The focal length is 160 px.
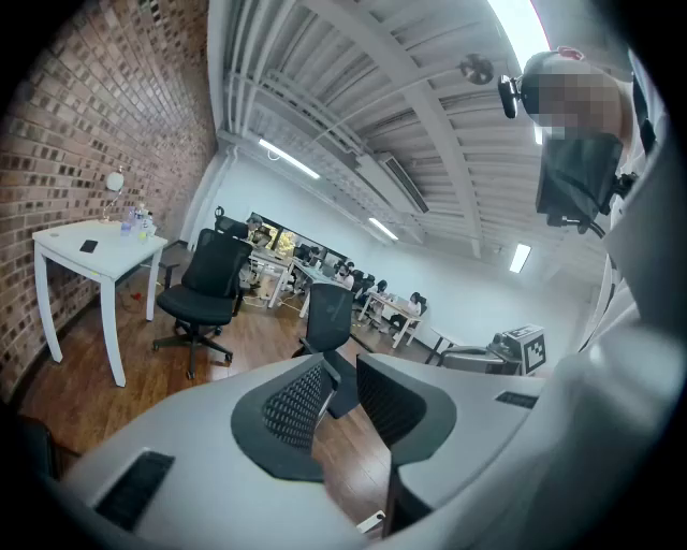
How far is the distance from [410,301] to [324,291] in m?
3.536

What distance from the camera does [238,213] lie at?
338.1 centimetres

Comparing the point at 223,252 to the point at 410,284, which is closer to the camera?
the point at 223,252

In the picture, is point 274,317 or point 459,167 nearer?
point 459,167

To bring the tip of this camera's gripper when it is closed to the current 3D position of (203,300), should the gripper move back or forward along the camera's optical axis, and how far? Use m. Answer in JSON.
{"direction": "forward", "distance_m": 0.860}

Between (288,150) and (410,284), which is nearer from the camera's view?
(288,150)

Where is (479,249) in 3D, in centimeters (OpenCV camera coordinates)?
(317.2, -44.9, 298.1)

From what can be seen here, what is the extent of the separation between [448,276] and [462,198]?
2.515 m

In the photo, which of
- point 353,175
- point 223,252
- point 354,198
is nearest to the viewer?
point 223,252

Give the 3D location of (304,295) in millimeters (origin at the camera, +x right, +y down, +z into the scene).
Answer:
(-833, 639, 3861)

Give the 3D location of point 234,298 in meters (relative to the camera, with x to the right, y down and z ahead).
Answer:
(-0.900, 0.247, 1.256)

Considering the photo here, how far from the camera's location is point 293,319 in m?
2.463

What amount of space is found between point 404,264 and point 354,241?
1.855 meters

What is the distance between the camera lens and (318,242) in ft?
16.068

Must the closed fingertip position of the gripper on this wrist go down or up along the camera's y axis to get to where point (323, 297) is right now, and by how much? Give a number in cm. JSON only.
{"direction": "down", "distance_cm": 13.0}

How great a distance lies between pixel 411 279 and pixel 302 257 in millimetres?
3161

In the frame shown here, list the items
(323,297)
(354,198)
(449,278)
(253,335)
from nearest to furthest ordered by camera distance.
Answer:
1. (323,297)
2. (253,335)
3. (449,278)
4. (354,198)

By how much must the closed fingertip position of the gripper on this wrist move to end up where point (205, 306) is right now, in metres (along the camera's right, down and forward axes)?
(-0.895, 0.195, 0.783)

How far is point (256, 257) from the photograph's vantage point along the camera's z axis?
2089 mm

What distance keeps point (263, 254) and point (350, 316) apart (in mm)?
1766

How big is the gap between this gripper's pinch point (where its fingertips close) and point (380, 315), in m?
4.227

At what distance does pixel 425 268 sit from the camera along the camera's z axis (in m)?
4.337

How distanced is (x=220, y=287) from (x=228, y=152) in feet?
10.275

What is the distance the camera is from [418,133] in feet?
5.124

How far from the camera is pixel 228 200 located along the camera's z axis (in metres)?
3.133

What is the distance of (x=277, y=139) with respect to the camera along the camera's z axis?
2808 millimetres

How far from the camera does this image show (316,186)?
12.034 ft
